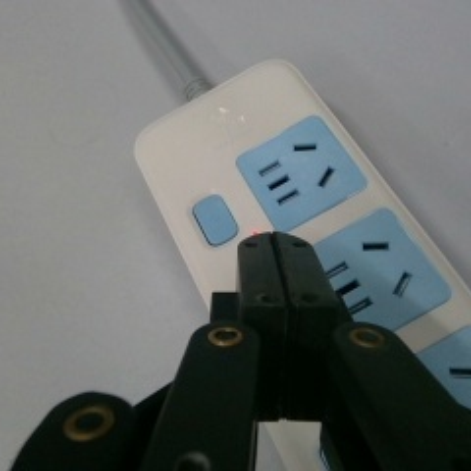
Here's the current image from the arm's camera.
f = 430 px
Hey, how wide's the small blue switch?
roughly 1.1 cm
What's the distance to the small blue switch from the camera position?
roughly 14.6 cm
